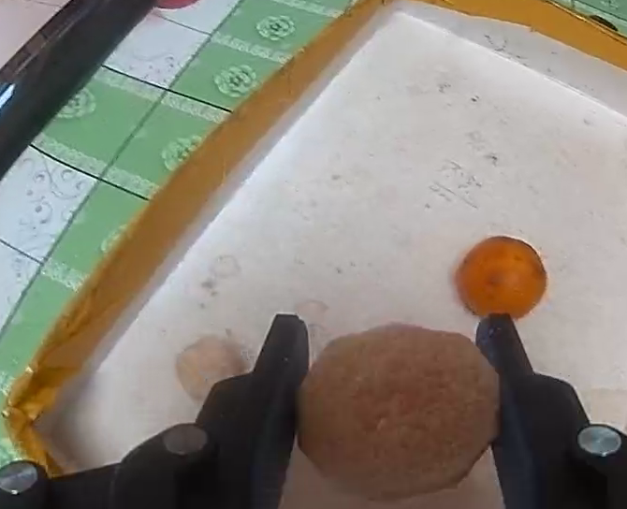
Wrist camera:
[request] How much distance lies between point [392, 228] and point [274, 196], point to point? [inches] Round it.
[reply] 2 in.
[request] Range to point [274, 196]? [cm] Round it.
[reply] 24 cm.
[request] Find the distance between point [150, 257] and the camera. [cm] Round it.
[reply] 19 cm.
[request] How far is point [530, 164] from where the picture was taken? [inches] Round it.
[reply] 10 in.
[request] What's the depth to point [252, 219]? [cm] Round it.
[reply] 23 cm.
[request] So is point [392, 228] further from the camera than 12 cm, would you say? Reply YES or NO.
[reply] YES.
